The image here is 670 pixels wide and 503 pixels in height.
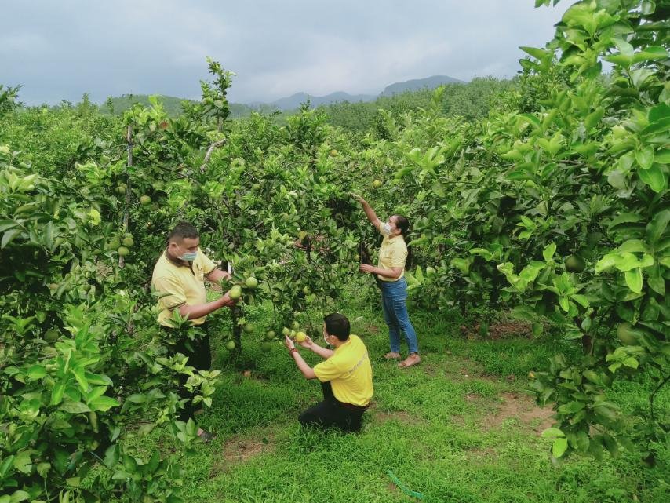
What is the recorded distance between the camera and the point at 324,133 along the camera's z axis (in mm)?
5340

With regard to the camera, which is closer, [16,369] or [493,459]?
[16,369]

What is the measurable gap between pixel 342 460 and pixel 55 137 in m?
11.8

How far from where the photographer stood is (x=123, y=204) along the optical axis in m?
3.58

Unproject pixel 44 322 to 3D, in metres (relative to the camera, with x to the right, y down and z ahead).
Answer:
(-1.26, 0.31, 1.95)

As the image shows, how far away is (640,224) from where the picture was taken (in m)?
1.50

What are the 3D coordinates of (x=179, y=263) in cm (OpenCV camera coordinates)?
(-124, 9, 359)

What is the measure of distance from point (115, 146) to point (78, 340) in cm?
284

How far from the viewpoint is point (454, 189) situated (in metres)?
2.29

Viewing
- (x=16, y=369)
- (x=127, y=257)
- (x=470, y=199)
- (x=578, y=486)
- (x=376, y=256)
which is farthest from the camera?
(x=376, y=256)

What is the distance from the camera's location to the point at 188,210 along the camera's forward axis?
404 centimetres

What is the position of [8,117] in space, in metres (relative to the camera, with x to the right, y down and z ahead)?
(-8.56, -3.52, 11.77)

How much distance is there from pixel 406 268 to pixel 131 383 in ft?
18.0

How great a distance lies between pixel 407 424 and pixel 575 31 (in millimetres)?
3620

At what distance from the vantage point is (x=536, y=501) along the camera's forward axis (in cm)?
324

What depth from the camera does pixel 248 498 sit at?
10.9 ft

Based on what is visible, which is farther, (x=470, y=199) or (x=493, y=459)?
(x=493, y=459)

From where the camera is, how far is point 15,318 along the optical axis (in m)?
1.81

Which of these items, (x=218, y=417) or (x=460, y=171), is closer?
(x=460, y=171)

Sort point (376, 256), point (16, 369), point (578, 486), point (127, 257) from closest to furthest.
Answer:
point (16, 369) → point (578, 486) → point (127, 257) → point (376, 256)

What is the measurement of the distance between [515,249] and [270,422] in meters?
3.16

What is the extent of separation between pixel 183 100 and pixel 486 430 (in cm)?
454

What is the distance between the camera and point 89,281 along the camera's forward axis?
94.0 inches
